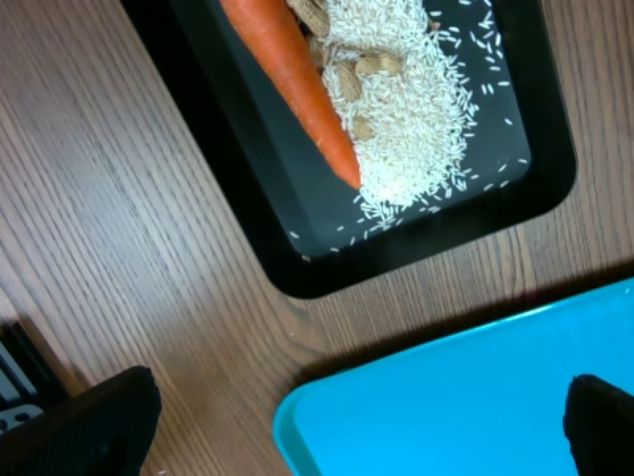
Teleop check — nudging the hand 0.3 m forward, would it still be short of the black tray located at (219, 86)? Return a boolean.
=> False
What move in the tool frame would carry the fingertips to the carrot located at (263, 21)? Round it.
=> Left 0.05 m, then up 0.08 m, then forward 0.17 m
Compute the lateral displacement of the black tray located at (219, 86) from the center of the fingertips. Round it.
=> Left 0.08 m
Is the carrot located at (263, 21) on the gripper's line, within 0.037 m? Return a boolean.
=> False
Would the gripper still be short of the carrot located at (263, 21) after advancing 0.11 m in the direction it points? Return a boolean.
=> True
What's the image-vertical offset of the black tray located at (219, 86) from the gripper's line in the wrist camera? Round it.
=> Up 0.04 m
